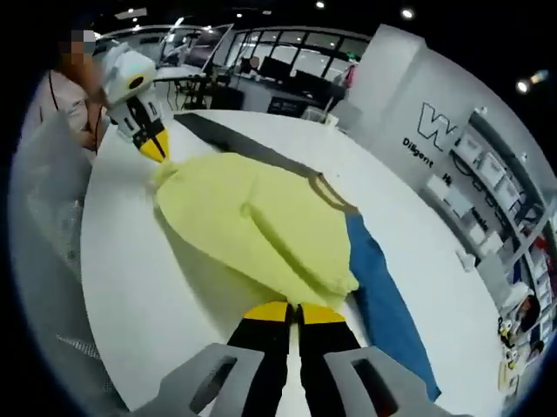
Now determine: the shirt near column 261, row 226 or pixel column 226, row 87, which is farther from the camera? Pixel column 226, row 87, by depth.
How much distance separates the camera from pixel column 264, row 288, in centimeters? 20.0 centimeters from the camera.
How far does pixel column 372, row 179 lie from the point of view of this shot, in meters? It's 0.622 meters away.
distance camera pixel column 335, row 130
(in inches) That's 39.7 inches.
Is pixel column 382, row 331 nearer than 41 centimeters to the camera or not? Yes.
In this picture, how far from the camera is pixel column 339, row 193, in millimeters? About 433 millimeters from the camera.
